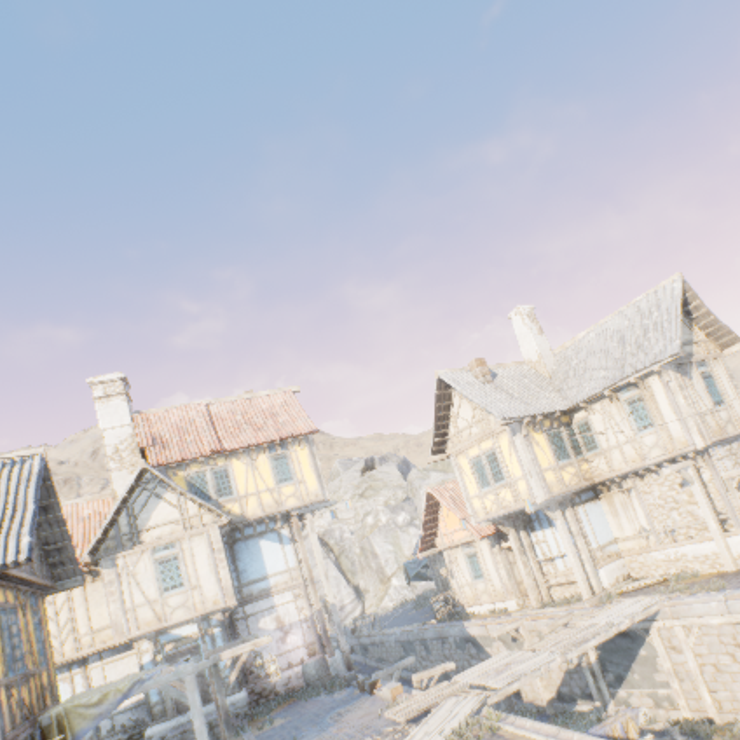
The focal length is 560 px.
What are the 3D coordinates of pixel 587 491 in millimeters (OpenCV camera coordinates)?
(8614, 4867, 21004)

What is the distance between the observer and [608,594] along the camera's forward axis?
18723mm

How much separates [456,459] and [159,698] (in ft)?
45.1

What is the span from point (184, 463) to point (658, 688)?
61.3ft

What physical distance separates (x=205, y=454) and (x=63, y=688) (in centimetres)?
944

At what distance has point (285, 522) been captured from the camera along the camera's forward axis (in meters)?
23.8

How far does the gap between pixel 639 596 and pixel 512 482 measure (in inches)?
222

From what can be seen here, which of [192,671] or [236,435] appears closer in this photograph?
[192,671]

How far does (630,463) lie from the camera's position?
19209 mm

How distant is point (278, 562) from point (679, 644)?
15115mm

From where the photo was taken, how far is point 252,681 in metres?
21.0

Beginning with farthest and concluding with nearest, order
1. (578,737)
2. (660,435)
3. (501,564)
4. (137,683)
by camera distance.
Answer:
(501,564), (660,435), (137,683), (578,737)

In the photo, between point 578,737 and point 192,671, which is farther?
point 192,671

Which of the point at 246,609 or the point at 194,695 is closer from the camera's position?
the point at 194,695

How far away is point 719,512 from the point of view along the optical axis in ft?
56.2

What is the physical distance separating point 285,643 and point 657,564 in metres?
14.6

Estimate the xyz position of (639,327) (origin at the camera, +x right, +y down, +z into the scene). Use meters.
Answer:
(9.93, -1.49, 19.75)

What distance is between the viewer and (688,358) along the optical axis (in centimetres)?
1885

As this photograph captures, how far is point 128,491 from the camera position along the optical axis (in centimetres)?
2127

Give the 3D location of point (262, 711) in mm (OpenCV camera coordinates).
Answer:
(-3757, 12212, 19473)

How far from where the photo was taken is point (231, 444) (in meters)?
23.7

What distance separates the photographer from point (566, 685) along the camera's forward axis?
1849 cm

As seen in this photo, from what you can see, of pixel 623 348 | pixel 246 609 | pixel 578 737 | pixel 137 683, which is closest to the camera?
pixel 578 737
